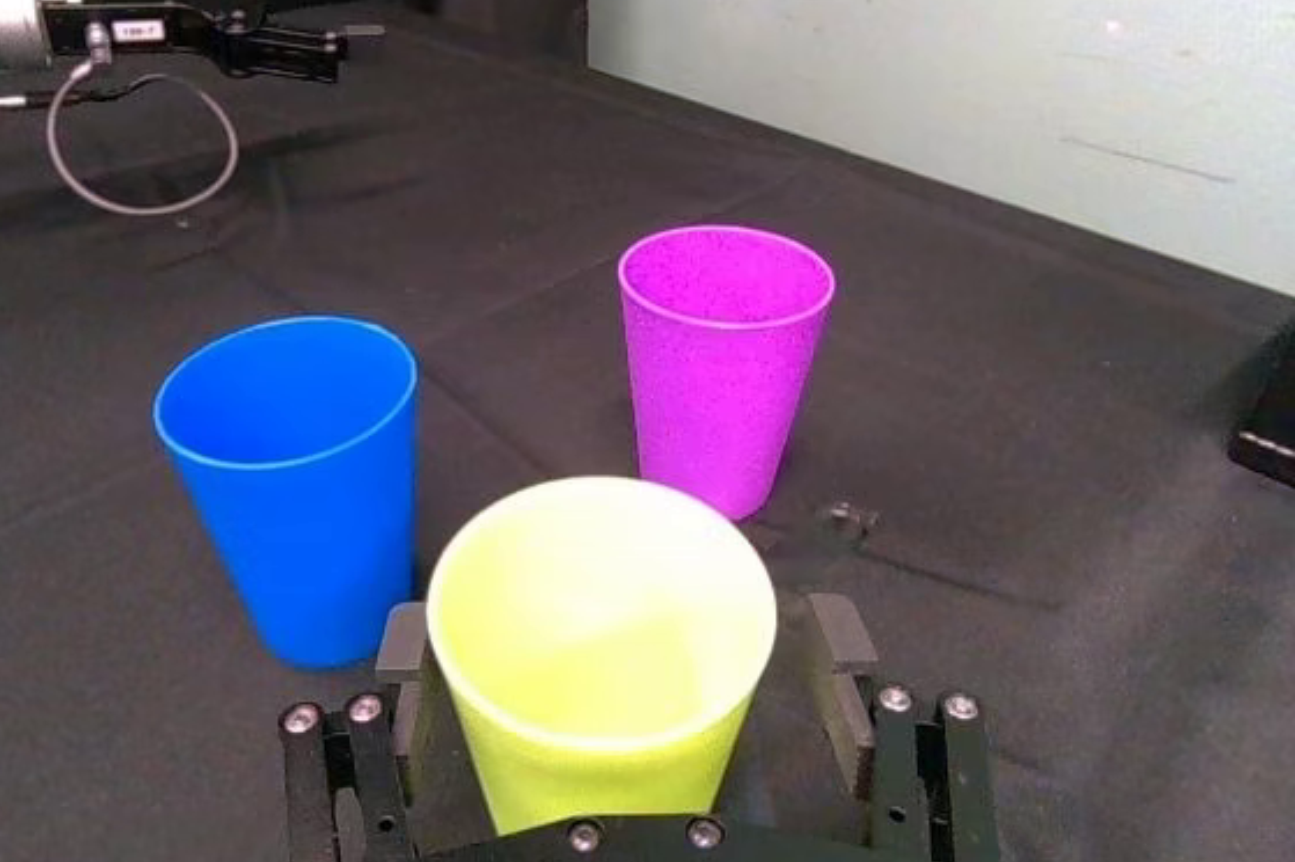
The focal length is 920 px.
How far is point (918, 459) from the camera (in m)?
0.32
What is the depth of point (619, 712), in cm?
20.7
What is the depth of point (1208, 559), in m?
0.28
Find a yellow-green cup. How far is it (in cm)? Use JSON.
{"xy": [596, 608], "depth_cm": 20.0}
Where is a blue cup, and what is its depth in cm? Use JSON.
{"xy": [283, 422], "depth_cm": 26.3}
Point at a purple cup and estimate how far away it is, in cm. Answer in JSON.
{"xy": [726, 302], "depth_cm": 30.9}
